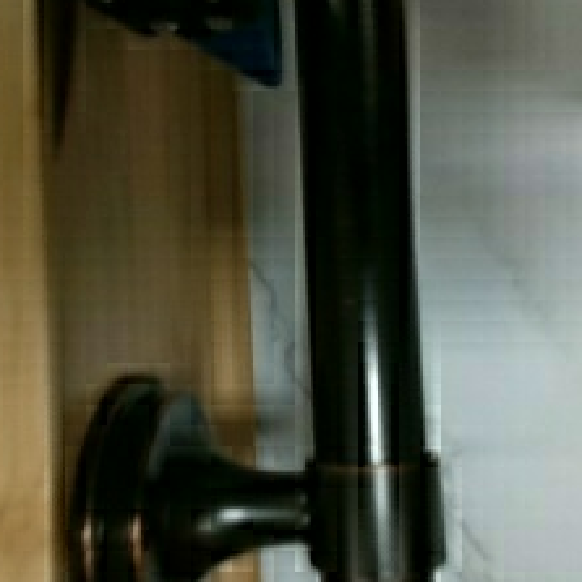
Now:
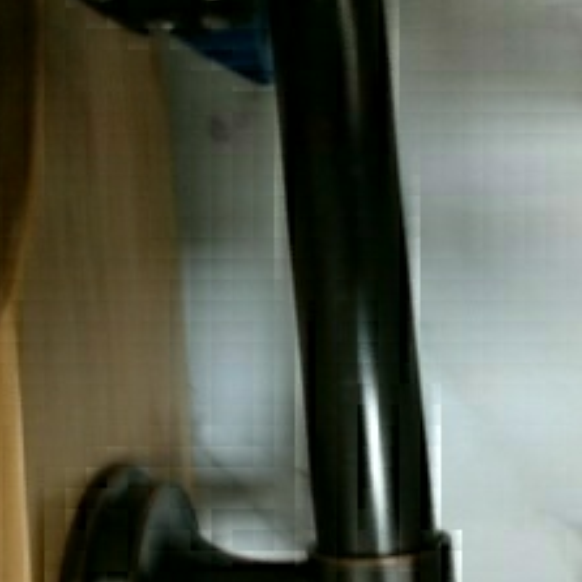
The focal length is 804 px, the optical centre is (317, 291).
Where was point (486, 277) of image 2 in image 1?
[575, 220]
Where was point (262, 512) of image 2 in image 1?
hidden
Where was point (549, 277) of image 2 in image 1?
out of view
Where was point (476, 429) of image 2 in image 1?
[561, 368]
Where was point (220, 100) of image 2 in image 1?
hidden
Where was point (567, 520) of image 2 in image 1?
out of view
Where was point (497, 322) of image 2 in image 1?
out of view
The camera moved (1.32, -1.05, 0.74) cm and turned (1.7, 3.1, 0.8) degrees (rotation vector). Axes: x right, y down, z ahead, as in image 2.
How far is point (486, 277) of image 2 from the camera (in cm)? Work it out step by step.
In image 1: (575, 220)
Lens distortion: small
With the camera's turn undone = (575, 220) rotated by (-1.7, -3.1, -0.8) degrees = (526, 242)
Parallax in x = 526 − 486 = 40 px
Pixels from centre = 526 − 317 = 209 px
Depth = (focal length × move right − pixels from centre × move ahead) / parallax = (804 × 1.32 − 209 × 0.74) / 40 = (1061.28 − 154.66) / 40 = 906.62 / 40 = 22.7 cm
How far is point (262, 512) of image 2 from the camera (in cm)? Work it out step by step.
In image 1: hidden, so can't triangulate
Depth ≈ 22.8 cm
